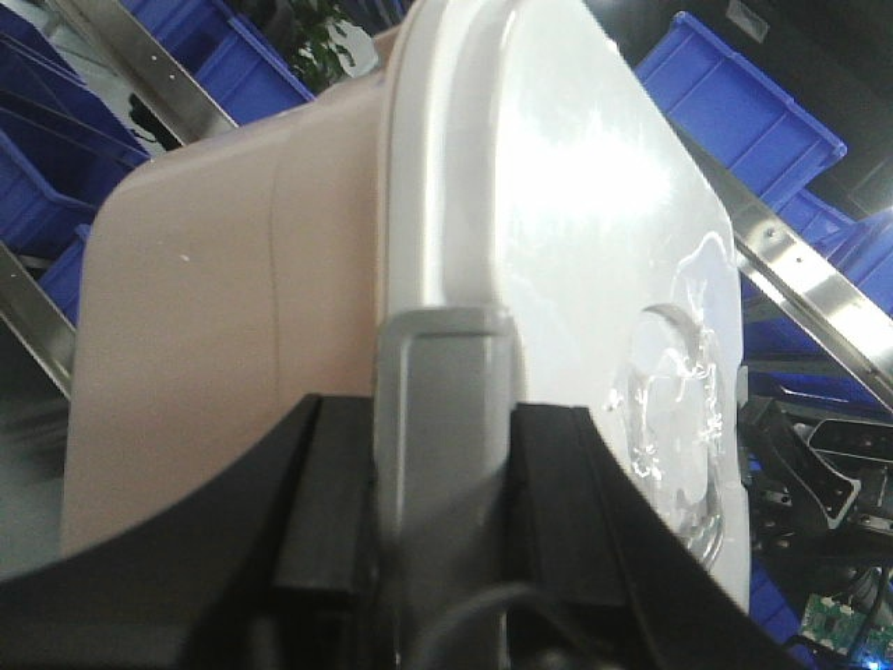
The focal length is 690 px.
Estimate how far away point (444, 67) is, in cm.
11.1
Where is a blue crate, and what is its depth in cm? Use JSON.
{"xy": [705, 84], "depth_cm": 102.2}
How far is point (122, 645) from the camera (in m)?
0.052
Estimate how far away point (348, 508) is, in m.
0.083
